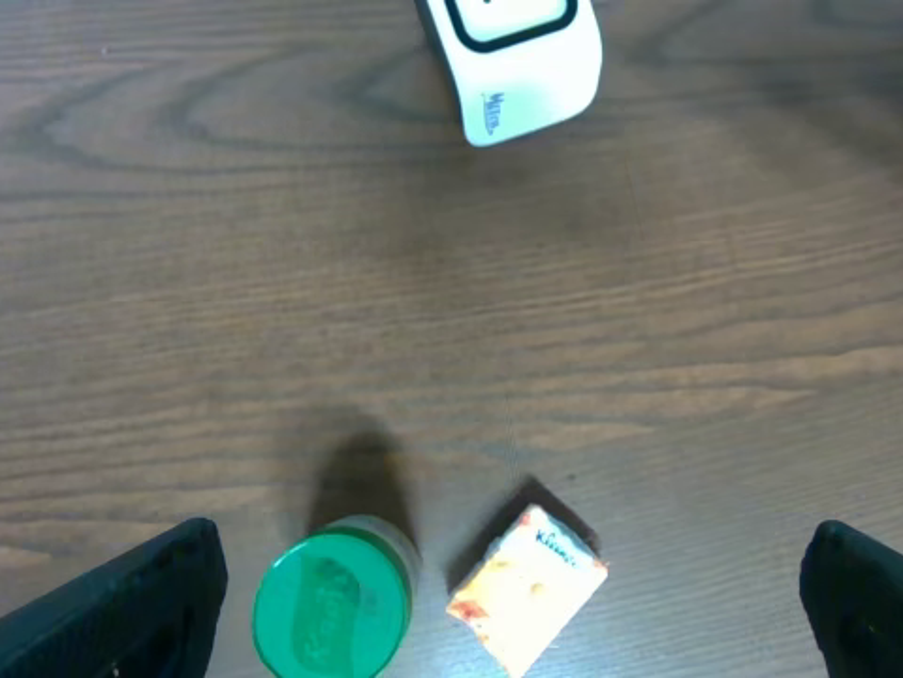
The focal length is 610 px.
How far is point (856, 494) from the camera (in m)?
0.367
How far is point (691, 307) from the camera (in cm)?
38.1
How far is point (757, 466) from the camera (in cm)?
36.6
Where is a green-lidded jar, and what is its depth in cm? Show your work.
Location: (339, 584)
Opposite edges: (256, 597), (412, 597)
Span in the image = 412 − 256 = 156 px
True span ≈ 6.5 cm
Depth = focal length × true span / span in the image = 610 × 6.5 / 156 = 25.4 cm
